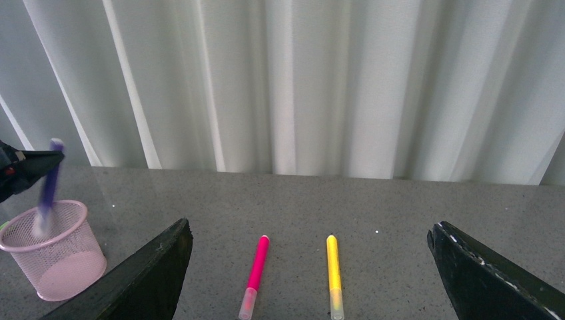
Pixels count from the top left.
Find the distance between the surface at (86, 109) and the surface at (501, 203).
85 cm or so.
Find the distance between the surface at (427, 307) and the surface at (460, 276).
34 cm or so.
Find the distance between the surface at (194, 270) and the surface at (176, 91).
37 cm or so.
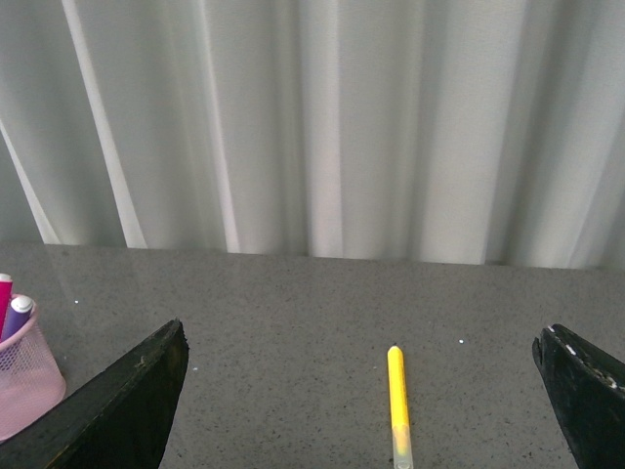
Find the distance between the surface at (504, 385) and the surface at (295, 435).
21 cm or so.
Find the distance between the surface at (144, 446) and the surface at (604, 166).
61 cm or so.
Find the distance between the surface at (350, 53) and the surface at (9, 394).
48 cm or so.
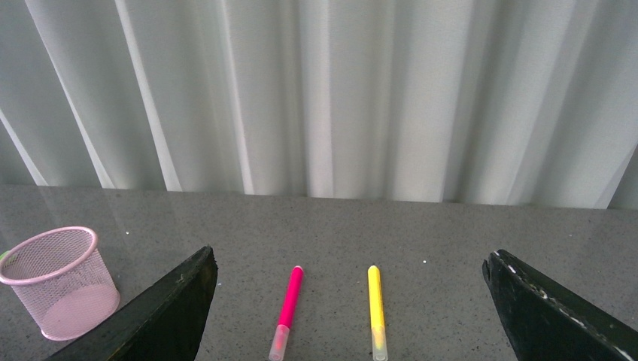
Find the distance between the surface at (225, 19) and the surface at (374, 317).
46 cm or so.
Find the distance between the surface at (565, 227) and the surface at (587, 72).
25 cm or so.
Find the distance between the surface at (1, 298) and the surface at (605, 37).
92 cm or so.
